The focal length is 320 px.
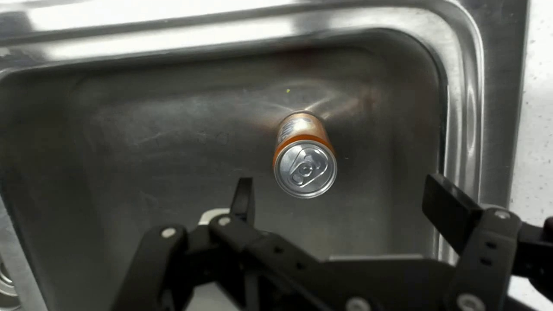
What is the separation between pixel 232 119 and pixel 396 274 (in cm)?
28.3

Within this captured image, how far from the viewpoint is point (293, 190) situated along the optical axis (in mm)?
289

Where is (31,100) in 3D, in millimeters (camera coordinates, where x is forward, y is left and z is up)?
(270, 210, 47)

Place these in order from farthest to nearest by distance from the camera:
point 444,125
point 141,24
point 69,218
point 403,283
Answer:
point 69,218 > point 444,125 > point 141,24 > point 403,283

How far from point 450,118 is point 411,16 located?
0.261 feet

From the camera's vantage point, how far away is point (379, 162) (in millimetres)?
358

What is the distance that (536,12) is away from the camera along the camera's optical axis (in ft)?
0.725

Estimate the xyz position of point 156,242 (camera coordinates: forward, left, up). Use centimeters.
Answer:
(10.3, 4.0, -2.8)

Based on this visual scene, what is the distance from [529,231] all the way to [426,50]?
0.155 m

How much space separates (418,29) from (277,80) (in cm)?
15.3

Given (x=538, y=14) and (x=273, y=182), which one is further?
(x=273, y=182)

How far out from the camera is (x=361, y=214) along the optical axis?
1.265 feet

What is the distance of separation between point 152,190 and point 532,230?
0.358m

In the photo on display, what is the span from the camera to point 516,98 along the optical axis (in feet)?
0.756

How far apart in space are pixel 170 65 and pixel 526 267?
0.324 metres

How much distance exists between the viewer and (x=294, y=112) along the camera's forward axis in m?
0.347

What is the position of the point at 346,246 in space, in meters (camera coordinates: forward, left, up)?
(0.403, -0.086, -0.115)

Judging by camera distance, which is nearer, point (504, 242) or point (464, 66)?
point (504, 242)

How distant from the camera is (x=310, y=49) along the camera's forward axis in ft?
1.063

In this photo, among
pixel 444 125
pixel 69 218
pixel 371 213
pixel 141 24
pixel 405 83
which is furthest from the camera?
pixel 371 213

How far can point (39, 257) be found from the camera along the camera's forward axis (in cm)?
28.0

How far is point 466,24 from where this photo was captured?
216 millimetres

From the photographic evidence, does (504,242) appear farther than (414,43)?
No
